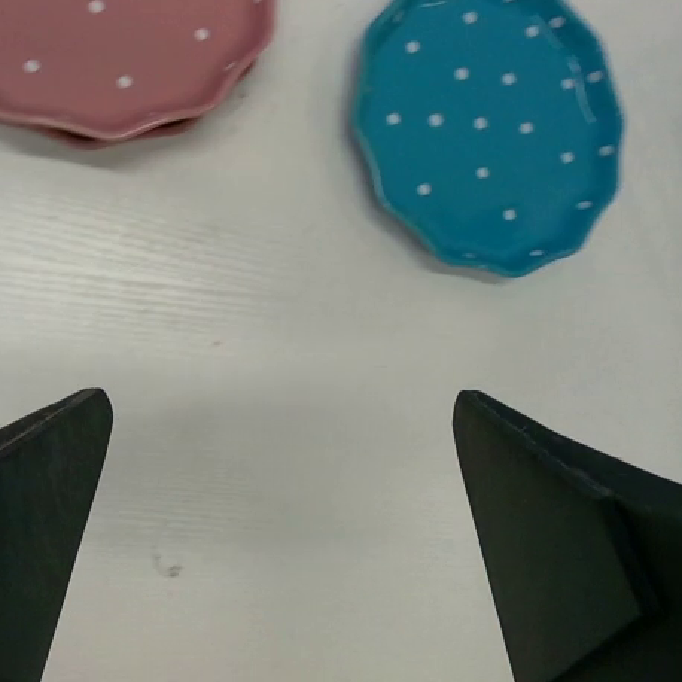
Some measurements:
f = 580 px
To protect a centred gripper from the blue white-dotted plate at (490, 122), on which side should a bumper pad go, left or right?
Right.
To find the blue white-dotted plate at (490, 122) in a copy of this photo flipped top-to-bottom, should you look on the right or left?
Right.
